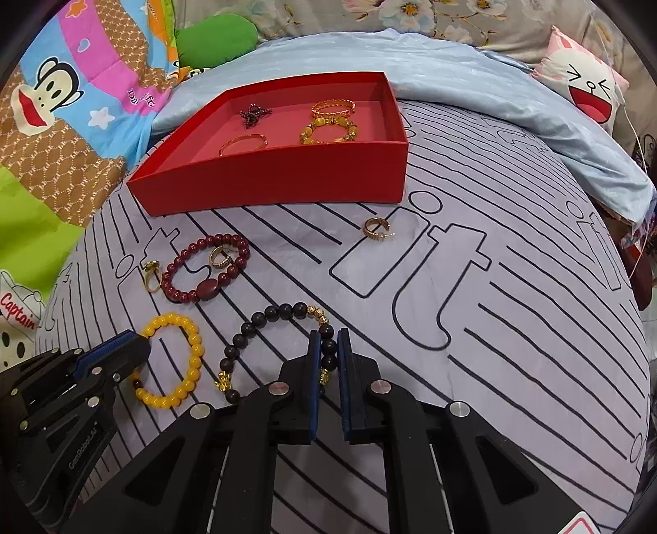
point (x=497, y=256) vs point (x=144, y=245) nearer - Point (x=497, y=256)
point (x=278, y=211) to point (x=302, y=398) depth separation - 4.3 inches
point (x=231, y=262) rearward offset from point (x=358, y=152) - 0.9 inches
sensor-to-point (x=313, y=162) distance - 5.9 inches
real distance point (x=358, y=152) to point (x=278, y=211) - 3.0 inches
